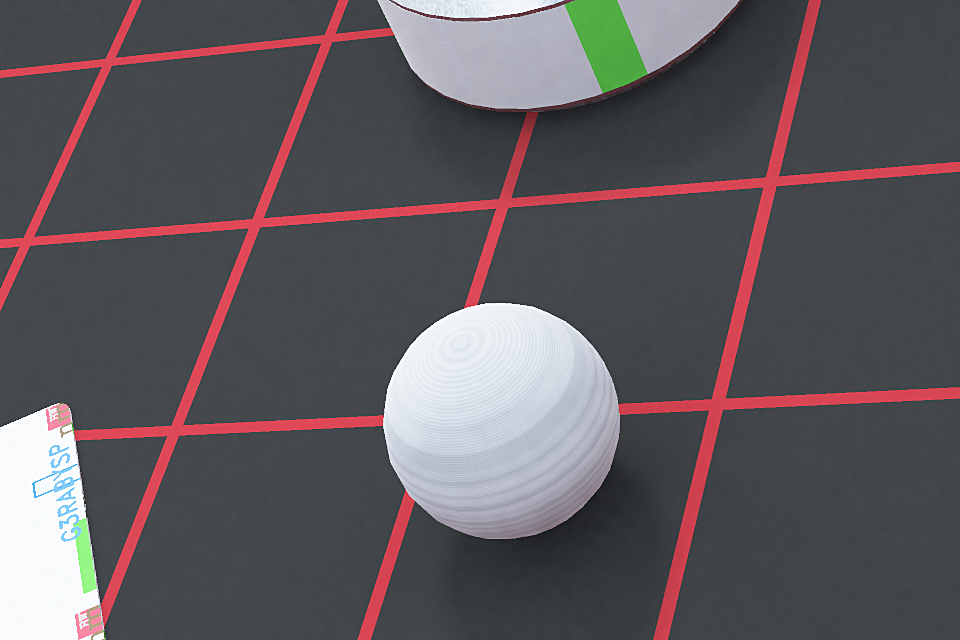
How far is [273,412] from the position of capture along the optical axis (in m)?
0.59

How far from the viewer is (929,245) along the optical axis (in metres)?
0.56

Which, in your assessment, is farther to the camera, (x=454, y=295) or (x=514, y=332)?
(x=454, y=295)

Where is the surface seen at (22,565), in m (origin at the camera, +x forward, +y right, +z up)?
(0.582, -0.091, -0.049)

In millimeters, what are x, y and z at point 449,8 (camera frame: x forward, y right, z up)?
(604, -6, 64)

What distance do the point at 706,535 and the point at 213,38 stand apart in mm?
215

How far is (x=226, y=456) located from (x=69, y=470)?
3.5 centimetres

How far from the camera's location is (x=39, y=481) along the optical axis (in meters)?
0.60

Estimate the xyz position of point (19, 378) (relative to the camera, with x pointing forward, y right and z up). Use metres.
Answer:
(0.623, -0.098, -0.012)

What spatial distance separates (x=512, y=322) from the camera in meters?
0.52

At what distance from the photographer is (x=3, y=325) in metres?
0.64

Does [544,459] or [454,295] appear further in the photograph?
[454,295]

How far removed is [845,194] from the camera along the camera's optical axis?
0.57 metres

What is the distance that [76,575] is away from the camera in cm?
57.4

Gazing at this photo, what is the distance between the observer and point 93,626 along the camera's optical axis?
0.56m

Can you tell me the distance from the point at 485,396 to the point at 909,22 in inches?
5.73

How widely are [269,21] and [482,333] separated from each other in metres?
0.18

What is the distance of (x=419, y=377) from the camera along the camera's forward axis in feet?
1.70

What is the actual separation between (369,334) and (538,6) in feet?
0.25
